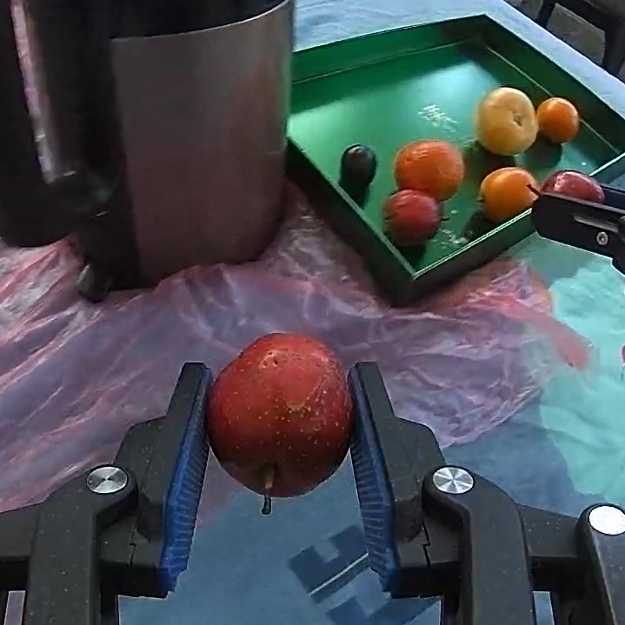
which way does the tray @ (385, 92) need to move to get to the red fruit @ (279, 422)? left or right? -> left
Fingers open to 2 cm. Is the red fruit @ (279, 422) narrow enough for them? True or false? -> false
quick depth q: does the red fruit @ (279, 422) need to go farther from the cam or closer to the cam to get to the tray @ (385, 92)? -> farther
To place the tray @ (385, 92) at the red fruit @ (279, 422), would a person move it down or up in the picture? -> down
